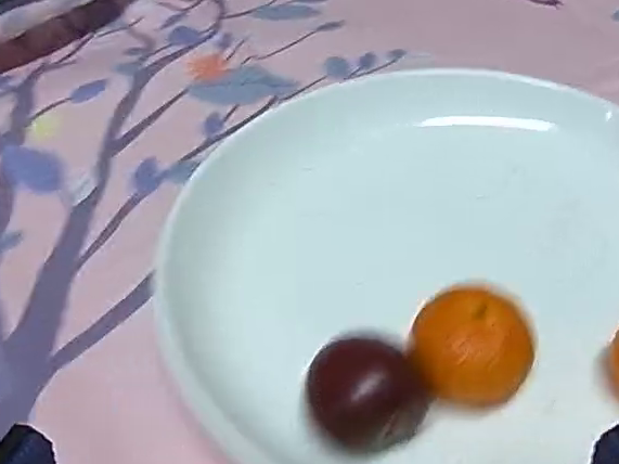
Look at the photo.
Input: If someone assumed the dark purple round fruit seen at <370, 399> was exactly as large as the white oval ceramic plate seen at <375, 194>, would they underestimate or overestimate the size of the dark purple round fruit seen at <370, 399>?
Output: overestimate
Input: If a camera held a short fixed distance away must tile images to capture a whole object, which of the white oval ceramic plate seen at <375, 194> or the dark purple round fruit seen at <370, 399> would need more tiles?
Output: the white oval ceramic plate
